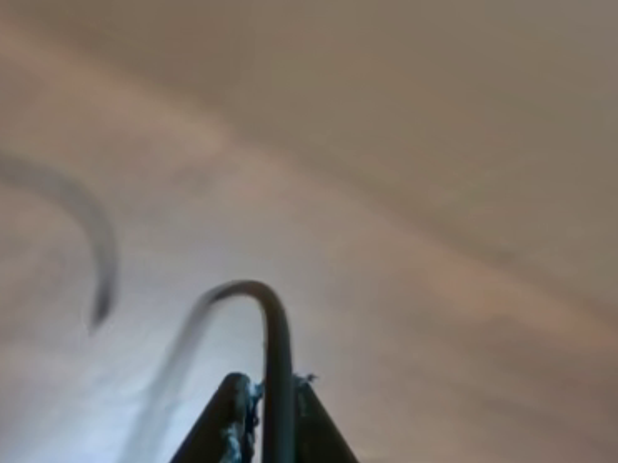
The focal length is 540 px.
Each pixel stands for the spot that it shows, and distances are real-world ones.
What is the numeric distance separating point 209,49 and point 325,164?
0.560 feet

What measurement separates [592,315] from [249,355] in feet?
1.535

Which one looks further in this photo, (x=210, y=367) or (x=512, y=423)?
(x=512, y=423)

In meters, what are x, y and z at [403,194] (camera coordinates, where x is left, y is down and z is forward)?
(-0.101, -0.041, 0.588)

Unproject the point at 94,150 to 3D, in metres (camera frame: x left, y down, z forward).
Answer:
(0.182, -0.068, 0.444)

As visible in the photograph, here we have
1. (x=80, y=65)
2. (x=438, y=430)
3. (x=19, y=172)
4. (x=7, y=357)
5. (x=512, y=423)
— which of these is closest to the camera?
(x=7, y=357)

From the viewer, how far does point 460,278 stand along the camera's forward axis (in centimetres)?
60.8

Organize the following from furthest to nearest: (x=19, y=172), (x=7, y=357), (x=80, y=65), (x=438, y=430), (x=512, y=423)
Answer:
(x=512, y=423), (x=438, y=430), (x=80, y=65), (x=19, y=172), (x=7, y=357)

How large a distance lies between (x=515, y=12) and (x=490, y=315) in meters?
0.352

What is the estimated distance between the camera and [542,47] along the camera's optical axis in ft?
1.258

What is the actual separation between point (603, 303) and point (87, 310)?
62.3 cm

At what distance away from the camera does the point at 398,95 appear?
458 millimetres

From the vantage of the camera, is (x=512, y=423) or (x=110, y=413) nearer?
(x=110, y=413)

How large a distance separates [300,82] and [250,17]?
7.6 centimetres

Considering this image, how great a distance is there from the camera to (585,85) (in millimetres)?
407

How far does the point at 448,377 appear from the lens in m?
0.562

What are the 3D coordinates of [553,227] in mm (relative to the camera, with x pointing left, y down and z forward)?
(-257, -5, 586)

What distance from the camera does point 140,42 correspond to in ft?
1.515

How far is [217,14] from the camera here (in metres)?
0.414

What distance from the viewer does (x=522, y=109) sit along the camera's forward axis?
44.1 centimetres

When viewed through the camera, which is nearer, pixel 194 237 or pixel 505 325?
pixel 194 237

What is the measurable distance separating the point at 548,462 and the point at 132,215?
0.500 m

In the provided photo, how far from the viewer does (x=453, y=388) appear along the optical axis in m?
0.561
